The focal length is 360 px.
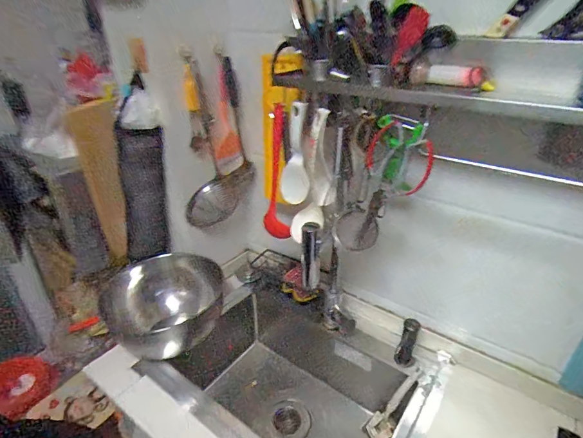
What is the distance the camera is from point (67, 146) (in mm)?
1077

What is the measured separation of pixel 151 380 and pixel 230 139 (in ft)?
2.10

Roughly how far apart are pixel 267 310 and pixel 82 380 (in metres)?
0.48

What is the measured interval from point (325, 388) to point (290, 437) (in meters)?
0.16

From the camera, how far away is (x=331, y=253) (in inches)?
32.17

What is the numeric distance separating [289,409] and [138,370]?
0.43m

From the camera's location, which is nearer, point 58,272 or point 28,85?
point 28,85

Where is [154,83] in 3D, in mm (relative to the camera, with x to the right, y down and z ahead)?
(-339, -336, 900)

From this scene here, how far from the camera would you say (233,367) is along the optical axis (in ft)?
3.54

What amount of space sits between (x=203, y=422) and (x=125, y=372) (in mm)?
250

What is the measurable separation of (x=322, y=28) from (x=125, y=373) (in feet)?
2.89

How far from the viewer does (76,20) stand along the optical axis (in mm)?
809

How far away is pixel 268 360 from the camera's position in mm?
1074

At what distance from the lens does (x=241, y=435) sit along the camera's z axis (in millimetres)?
731

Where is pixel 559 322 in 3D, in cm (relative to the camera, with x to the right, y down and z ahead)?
(56.1, 21.6, 75.8)

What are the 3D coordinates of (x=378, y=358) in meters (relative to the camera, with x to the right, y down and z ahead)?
(0.230, 0.370, 0.963)

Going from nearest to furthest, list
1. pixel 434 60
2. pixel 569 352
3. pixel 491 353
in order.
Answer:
pixel 434 60 → pixel 569 352 → pixel 491 353

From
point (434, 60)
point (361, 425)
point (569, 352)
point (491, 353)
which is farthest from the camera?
point (361, 425)

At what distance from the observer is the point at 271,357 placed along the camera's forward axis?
1076mm

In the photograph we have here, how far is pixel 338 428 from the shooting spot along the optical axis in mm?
969

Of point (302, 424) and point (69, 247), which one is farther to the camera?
point (69, 247)

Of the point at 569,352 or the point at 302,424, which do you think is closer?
the point at 569,352

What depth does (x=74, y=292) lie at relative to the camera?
1.31m
